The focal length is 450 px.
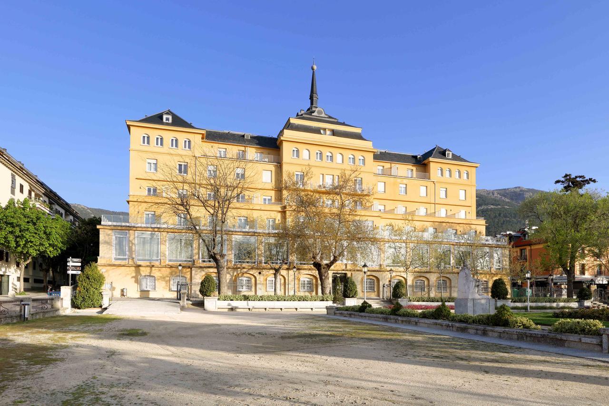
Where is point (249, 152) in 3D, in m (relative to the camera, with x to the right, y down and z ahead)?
(-7.06, -6.48, 56.97)

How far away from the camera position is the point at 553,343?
1430 centimetres

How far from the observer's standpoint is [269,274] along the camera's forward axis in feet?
157

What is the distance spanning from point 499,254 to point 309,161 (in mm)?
26529

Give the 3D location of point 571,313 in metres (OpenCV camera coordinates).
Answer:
(14.49, 6.01, 24.28)

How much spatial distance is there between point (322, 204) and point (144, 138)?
23218 millimetres

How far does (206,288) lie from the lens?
37.2m

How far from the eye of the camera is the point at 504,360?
38.5 ft

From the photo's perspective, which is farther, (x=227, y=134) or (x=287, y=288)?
(x=227, y=134)

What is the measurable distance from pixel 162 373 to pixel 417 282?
46.6 metres

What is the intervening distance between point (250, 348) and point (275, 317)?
13.1 m

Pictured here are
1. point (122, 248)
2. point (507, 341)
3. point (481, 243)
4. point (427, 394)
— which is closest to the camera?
point (427, 394)

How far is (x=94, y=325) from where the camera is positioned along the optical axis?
20062 millimetres

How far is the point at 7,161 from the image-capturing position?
46.2 m

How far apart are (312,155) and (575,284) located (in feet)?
130

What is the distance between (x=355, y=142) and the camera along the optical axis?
57750 millimetres

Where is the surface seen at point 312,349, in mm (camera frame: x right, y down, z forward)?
(238, 4436, 13547)

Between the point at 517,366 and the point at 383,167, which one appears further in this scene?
the point at 383,167

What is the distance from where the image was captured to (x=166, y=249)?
4553 cm

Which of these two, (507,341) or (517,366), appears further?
(507,341)

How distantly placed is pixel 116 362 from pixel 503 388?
352 inches

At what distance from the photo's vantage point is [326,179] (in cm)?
5609

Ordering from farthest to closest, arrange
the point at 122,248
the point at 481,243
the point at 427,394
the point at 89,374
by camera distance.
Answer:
the point at 481,243
the point at 122,248
the point at 89,374
the point at 427,394
